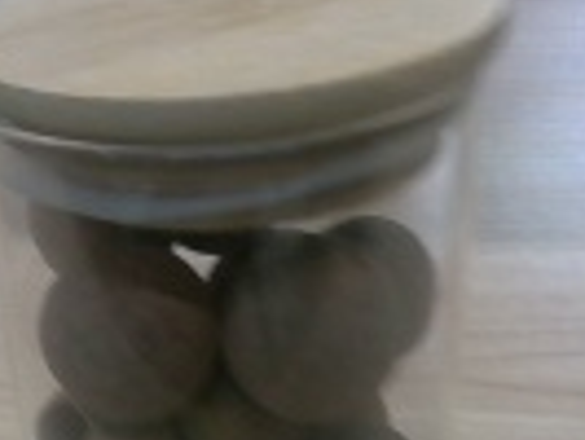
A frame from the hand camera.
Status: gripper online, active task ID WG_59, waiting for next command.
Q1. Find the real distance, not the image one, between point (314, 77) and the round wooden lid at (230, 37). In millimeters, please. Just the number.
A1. 17

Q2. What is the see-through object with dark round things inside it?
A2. A clear jar

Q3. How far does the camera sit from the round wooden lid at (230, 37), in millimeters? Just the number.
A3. 121

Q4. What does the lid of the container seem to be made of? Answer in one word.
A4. Wood

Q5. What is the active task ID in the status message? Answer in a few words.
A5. WG_59

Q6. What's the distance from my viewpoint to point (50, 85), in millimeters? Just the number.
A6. 108

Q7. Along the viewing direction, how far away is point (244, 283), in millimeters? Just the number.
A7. 116

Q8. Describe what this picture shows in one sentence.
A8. A blurry close-up of a clear jar with a round wooden lid, filled with dark brown round objects, on a light wood-grain surface.

